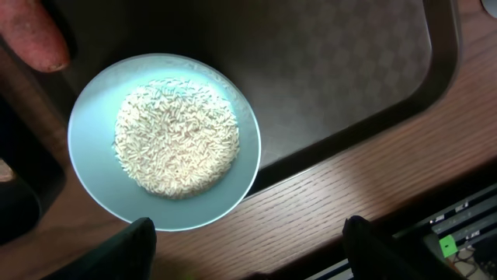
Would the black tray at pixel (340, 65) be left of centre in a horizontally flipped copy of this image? yes
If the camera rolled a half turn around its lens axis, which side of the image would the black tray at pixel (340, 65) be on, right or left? left
